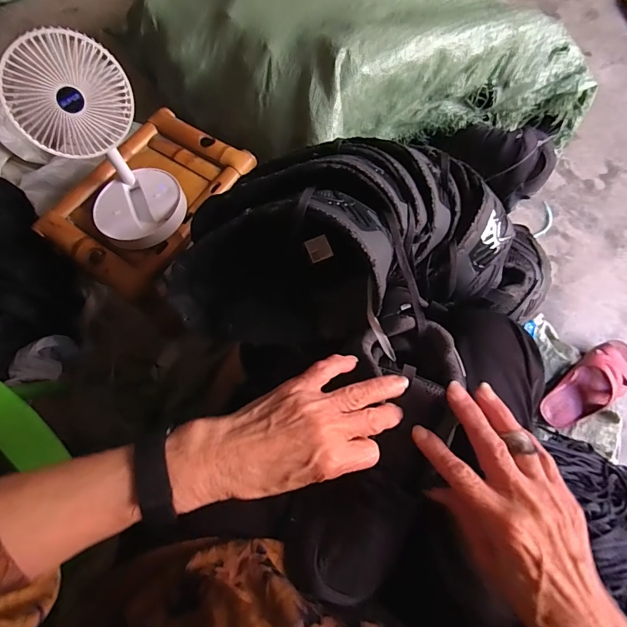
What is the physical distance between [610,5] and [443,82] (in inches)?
47.01

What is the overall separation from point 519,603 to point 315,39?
83.7 cm

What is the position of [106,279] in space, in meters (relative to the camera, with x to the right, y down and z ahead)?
(-0.374, -0.063, 0.664)

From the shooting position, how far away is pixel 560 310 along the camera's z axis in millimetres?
937

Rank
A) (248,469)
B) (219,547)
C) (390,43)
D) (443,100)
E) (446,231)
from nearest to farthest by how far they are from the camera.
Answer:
(248,469) < (219,547) < (446,231) < (390,43) < (443,100)

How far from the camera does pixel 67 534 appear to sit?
0.247 meters

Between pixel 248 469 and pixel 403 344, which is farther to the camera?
pixel 403 344

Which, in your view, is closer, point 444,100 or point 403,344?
point 403,344

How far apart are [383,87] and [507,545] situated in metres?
0.737

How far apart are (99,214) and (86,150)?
0.147m

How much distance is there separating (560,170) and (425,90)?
535mm

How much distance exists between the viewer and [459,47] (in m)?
0.727

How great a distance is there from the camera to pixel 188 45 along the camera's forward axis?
0.817 meters

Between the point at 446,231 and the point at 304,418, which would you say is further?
the point at 446,231

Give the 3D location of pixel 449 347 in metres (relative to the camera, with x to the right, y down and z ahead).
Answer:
(0.122, 0.029, 0.377)

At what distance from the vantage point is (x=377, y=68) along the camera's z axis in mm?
693

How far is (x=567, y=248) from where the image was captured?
0.995 metres

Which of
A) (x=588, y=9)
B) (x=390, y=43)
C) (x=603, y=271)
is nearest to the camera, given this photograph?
(x=390, y=43)

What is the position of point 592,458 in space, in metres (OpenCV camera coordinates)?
(0.506, 0.260, 0.796)

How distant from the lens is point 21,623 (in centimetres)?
25.4

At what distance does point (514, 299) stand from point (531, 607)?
1.019 ft

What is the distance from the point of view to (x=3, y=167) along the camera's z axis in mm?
1038

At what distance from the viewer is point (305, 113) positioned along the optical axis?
0.718 meters
